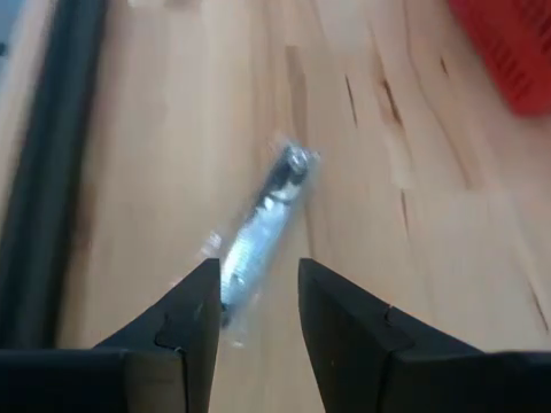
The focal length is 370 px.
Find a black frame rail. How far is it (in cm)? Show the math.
Position in the image: (45, 172)
Edges: (16, 170), (80, 180)
Apparent size = √((80 − 16)² + (180 − 170)²) = 65 px
Actual size ≈ 2.5 cm
Depth = focal length × actual size ÷ apparent size = 370 × 2.5 ÷ 65 = 14.2 cm
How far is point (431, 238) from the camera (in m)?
0.159
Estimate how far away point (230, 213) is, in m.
0.157
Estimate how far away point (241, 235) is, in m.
0.142
